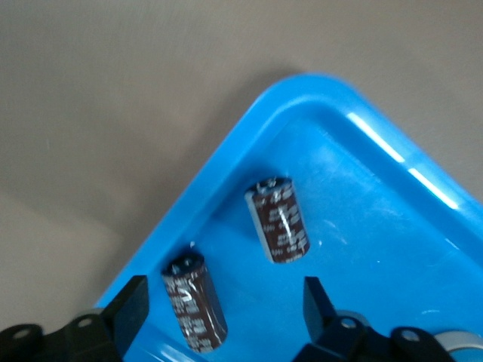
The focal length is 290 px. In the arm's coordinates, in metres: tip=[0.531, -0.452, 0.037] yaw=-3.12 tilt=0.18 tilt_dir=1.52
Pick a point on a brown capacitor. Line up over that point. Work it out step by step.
Brown capacitor: at (186, 278)
Where the gripper would land: (229, 257)
Gap right in the picture: about -0.025 m
Gap up in the picture: about 0.000 m
Picture right, in the arm's axes = (cos(yaw), sin(yaw)) = (cos(-3.12), sin(-3.12)) = (-1.000, -0.022)
Picture up, in the arm's axes = (-sin(yaw), cos(yaw)) = (0.022, -1.000)
Move = gap right * picture right + gap up * picture up = -0.025 * (-1.000, -0.022) + 0.000 * (0.022, -1.000) = (0.025, 0.001) m
Target = tip + move = (0.531, -0.452) + (0.025, 0.001) = (0.556, -0.451) m
Distance to move = sqrt(0.025^2 + 0.001^2) = 0.025 m
Already lined up (within 0.02 m)? 0.025 >= 0.02, so no
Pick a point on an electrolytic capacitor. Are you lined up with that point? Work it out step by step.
Electrolytic capacitor: at (270, 199)
Where the gripper would land: (229, 257)
Gap right in the picture: about 0.026 m
Gap up in the picture: about 0.052 m
Picture right, in the arm's axes = (cos(yaw), sin(yaw)) = (cos(-3.12), sin(-3.12)) = (-1.000, -0.022)
Picture up, in the arm's axes = (-sin(yaw), cos(yaw)) = (0.022, -1.000)
Move = gap right * picture right + gap up * picture up = 0.026 * (-1.000, -0.022) + 0.052 * (0.022, -1.000) = (-0.025, -0.053) m
Target = tip + move = (0.531, -0.452) + (-0.025, -0.053) = (0.506, -0.505) m
Distance to move = sqrt((-0.025)^2 + (-0.053)^2) = 0.059 m
Lined up (within 0.02 m)? 0.059 >= 0.02, so no
